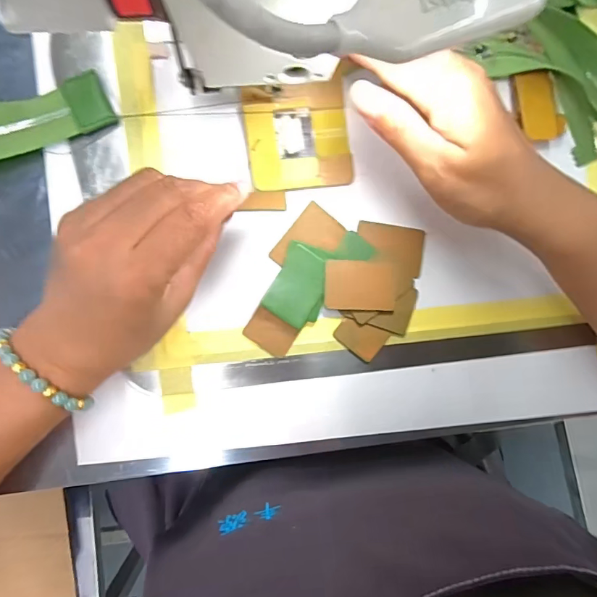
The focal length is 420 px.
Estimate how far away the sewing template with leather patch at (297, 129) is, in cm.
29.3
